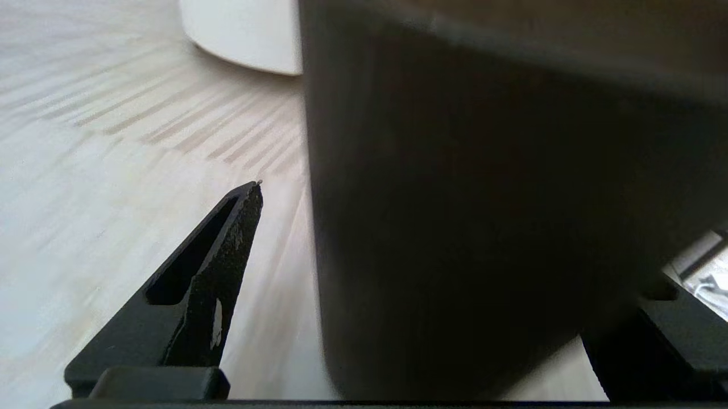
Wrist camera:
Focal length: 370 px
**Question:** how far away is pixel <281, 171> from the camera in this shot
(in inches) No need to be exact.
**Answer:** Around 8 in

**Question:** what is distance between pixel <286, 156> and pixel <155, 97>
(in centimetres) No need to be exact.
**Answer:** Around 12 cm

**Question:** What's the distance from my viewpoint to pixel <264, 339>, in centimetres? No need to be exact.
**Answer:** Around 13 cm

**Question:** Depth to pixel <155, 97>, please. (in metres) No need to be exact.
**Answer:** Around 0.26 m

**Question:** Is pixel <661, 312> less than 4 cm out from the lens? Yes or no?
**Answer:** No

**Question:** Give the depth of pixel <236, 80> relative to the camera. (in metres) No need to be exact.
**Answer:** Around 0.29 m

